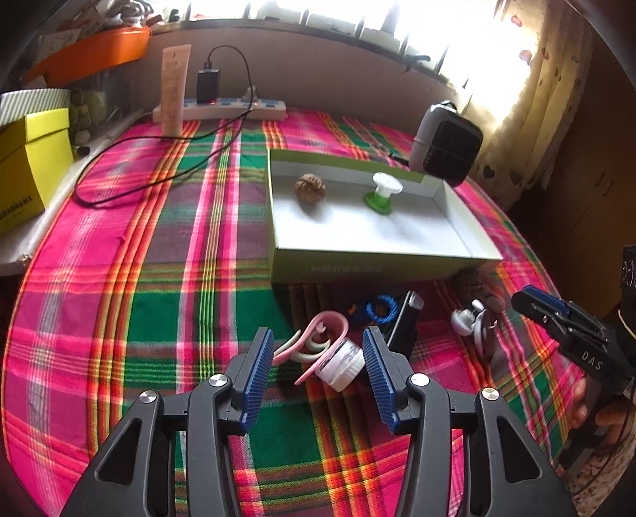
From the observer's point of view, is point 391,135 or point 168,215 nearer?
point 168,215

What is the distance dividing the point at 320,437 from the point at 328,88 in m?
0.668

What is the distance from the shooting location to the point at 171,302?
142 mm

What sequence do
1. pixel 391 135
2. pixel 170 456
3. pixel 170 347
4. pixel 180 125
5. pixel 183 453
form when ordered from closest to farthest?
pixel 170 456
pixel 183 453
pixel 170 347
pixel 180 125
pixel 391 135

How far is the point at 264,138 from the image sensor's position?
12.52 inches

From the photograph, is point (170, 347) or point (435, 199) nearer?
point (170, 347)

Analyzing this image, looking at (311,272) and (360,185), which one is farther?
(360,185)

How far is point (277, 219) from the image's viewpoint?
21.1cm

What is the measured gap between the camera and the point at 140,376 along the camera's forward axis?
0.107m

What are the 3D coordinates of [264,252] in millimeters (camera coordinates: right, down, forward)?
(-41, -14, 187)

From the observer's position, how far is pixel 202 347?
131mm

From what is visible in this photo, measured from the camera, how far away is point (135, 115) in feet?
1.127

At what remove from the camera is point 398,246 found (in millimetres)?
231

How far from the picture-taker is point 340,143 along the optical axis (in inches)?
14.78

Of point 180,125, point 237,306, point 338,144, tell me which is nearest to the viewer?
point 237,306

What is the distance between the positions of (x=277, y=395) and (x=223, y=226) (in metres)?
0.139

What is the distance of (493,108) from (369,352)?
901 mm

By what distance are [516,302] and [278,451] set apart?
21.0 centimetres

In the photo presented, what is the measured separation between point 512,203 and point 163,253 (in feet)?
3.739

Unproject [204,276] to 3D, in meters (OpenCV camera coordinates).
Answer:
(-0.080, 0.004, 0.161)

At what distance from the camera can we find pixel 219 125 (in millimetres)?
336

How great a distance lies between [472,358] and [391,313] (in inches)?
3.95

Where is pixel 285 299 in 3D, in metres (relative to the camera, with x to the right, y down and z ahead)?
(-0.022, 0.020, 0.167)
